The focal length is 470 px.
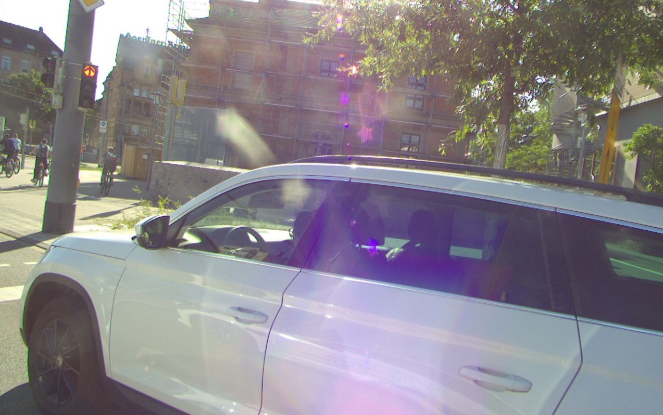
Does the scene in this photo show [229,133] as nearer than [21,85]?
Yes

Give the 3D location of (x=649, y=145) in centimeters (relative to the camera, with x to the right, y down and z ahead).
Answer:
(1361, -255, 1975)

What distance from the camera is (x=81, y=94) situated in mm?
8962

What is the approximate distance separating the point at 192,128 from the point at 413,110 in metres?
15.5

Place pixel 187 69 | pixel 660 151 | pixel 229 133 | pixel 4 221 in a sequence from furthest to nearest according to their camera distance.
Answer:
pixel 187 69, pixel 229 133, pixel 660 151, pixel 4 221

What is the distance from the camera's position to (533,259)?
165 cm

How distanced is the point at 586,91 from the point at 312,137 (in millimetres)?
29117

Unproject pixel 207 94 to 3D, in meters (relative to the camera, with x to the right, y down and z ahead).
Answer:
(-8.69, -7.69, 33.65)

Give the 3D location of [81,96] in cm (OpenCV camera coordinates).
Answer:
(-462, -198, 897)

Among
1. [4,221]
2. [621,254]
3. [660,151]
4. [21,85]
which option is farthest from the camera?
[21,85]

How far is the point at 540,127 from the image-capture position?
531 cm

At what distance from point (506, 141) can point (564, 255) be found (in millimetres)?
3349

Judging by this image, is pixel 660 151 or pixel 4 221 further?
pixel 660 151

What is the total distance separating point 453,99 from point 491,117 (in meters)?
0.45

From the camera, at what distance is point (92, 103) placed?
29.5 feet

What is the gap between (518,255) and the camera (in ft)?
5.68

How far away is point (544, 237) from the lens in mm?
1599

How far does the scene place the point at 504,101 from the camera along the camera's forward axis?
4.62m

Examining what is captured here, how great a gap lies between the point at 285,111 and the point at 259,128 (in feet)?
7.35

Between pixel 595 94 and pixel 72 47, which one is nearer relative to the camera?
pixel 595 94

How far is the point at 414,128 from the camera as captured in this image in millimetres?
32864

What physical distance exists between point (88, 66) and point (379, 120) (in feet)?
81.8

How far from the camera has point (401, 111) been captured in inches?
1283
